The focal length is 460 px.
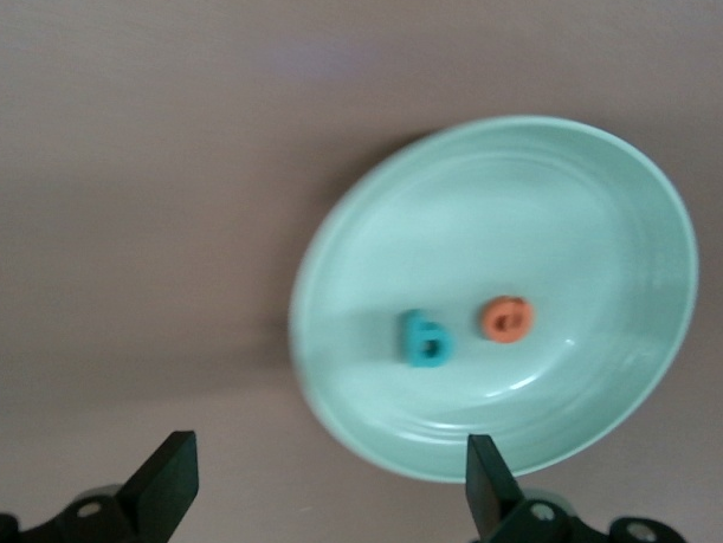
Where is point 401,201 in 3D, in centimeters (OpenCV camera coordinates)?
(1.8, -3.2, 20.9)

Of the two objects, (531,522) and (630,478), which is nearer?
(531,522)

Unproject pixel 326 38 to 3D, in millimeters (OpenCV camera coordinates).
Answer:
(-15, -98, 193)

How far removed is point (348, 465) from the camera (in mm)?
282

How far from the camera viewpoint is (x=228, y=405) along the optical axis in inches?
10.20

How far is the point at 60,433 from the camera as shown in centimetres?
25.9

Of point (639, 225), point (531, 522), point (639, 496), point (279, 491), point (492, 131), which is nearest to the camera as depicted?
point (531, 522)

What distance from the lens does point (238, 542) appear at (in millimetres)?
301

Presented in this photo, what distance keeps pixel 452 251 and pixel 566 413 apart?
0.406 feet

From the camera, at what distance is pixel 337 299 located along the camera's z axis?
223 mm

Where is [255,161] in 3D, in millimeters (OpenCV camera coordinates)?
(-49, -50, 210)

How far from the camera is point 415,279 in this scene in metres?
0.229

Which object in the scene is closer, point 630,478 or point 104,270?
point 104,270

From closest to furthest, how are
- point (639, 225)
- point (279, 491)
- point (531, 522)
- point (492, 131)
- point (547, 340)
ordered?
point (531, 522)
point (492, 131)
point (639, 225)
point (547, 340)
point (279, 491)

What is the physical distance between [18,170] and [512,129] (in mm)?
219

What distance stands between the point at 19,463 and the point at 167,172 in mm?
199

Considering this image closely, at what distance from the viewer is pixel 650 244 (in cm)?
22.1

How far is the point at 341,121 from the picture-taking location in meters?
0.206

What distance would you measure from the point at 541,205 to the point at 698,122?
3.36 inches

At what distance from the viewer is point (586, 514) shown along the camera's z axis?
0.311 metres

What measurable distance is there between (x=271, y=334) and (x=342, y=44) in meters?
0.145

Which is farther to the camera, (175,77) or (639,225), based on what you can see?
(639,225)

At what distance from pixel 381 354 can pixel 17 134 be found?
0.643ft
